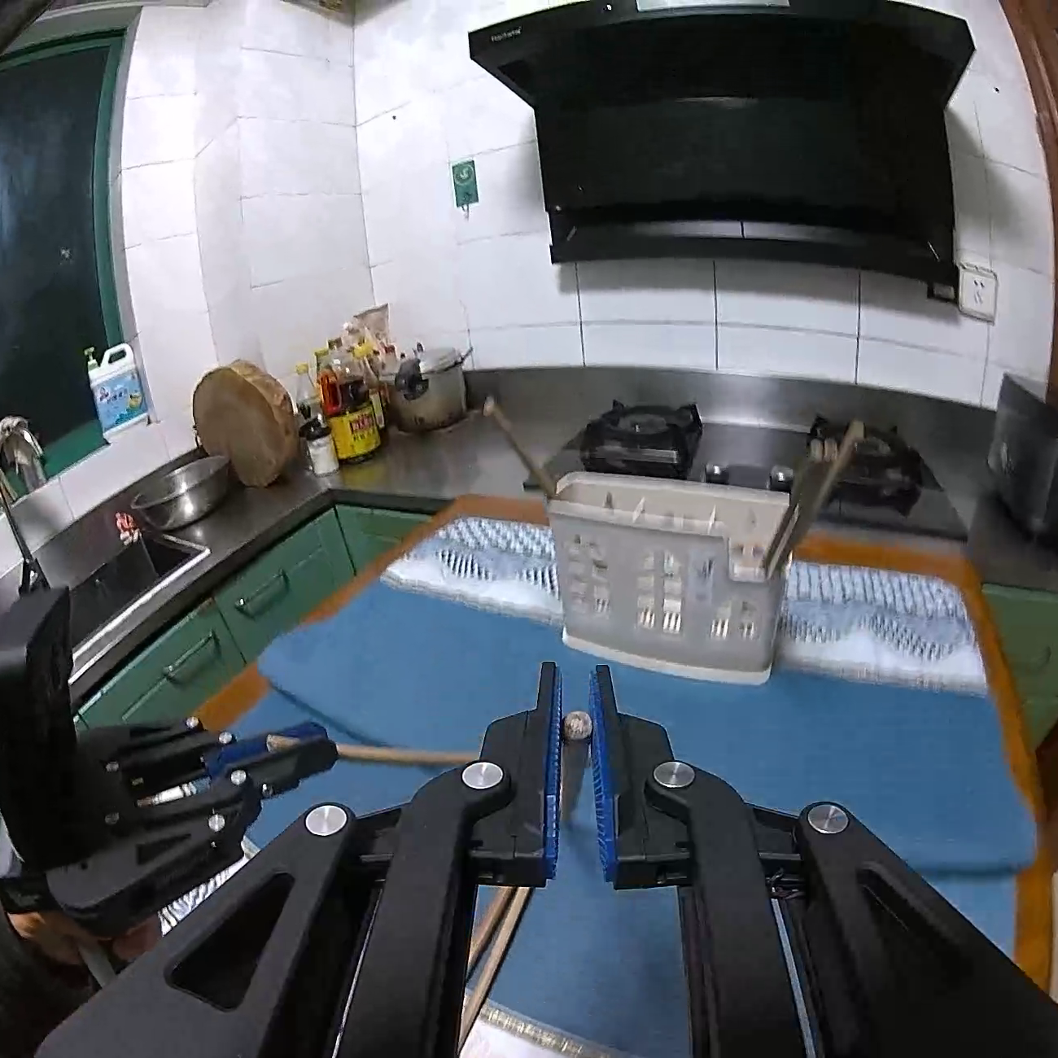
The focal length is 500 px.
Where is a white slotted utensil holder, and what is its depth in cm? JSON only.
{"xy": [668, 587], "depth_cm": 37.4}
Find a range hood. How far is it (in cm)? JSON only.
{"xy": [741, 139], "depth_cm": 68.8}
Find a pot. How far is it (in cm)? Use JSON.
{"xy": [432, 400], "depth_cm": 115.4}
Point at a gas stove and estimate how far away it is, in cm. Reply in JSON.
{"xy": [644, 440], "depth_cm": 90.9}
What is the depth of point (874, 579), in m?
0.476
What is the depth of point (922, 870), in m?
0.211
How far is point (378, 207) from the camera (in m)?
1.121
